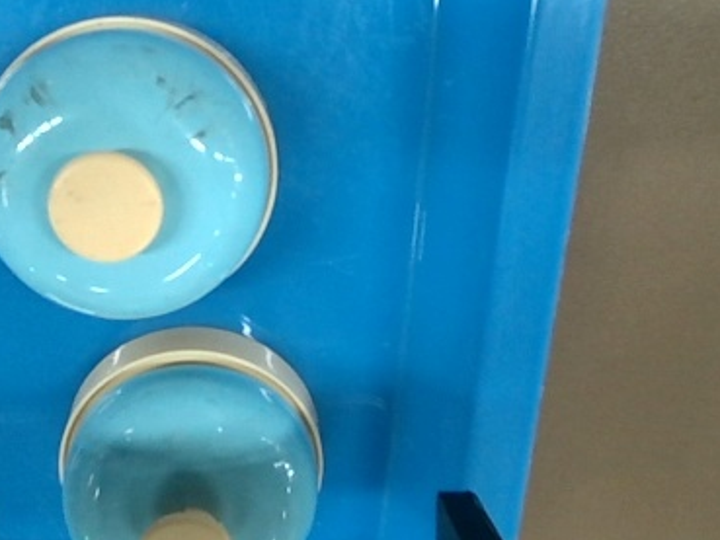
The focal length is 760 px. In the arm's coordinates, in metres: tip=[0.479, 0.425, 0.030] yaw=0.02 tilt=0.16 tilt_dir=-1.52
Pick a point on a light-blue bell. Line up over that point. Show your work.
Light-blue bell: pixel (192, 474)
Going straight down, the gripper lands at: (214, 507)
Gap right in the image ≈ -0.004 m
Gap up in the image ≈ 0.012 m
Image right, in the arm's axes = (cos(yaw), sin(yaw)) = (cos(0.02), sin(0.02)) = (1.000, 0.020)
Image up, in the arm's axes = (-sin(yaw), cos(yaw)) = (-0.020, 1.000)
Move = gap right · image right + gap up · image up = -0.004 · (1.000, 0.020) + 0.012 · (-0.020, 1.000) = (-0.004, 0.012) m
New position = tip + move = (0.479, 0.425) + (-0.004, 0.012) = (0.475, 0.437) m
Distance to move = √((-0.004)² + 0.012²) = 0.013 m
Already lined up (within 0.02 m)? 0.013 < 0.02, so yes
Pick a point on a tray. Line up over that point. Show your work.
Tray: pixel (572, 55)
Going straight down, the gripper lands at: (214, 507)
Gap right in the image ≈ 0.070 m
Gap up in the image ≈ 0.095 m
Image right, in the arm's axes = (cos(yaw), sin(yaw)) = (cos(0.02), sin(0.02)) = (1.000, 0.020)
Image up, in the arm's axes = (-sin(yaw), cos(yaw)) = (-0.020, 1.000)
Move = gap right · image right + gap up · image up = 0.070 · (1.000, 0.020) + 0.095 · (-0.020, 1.000) = (0.068, 0.096) m
New position = tip + move = (0.479, 0.425) + (0.068, 0.096) = (0.547, 0.521) m
Distance to move = √(0.068² + 0.096²) = 0.118 m
Already lined up (within 0.02 m)? 0.118 ≥ 0.02, so no
